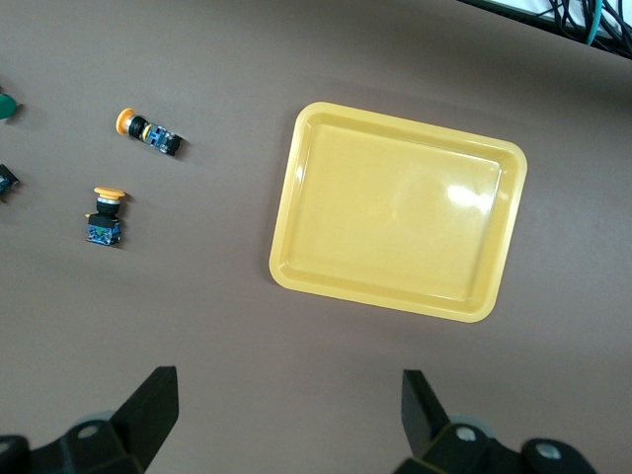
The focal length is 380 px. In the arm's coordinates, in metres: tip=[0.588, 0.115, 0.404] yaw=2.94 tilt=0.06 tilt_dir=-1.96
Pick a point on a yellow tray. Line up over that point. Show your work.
Yellow tray: at (394, 212)
Spot straight below the gripper: (305, 262)
Gap right in the picture ≈ 0.131 m
Gap up in the picture ≈ 0.071 m
Picture right, in the arm's axes = (cos(yaw), sin(yaw)) = (cos(2.94), sin(2.94)) = (-0.980, 0.200)
Picture up, in the arm's axes = (-sin(yaw), cos(yaw)) = (-0.200, -0.980)
Move = gap right × picture right + gap up × picture up = 0.131 × (-0.980, 0.200) + 0.071 × (-0.200, -0.980) = (-0.143, -0.043) m
Target = tip + move = (0.588, 0.115) + (-0.143, -0.043) = (0.445, 0.072) m
Length of the move = √((-0.143)² + (-0.043)²) = 0.149 m
Lined up before moving (within 0.02 m)? 0.149 ≥ 0.02, so no
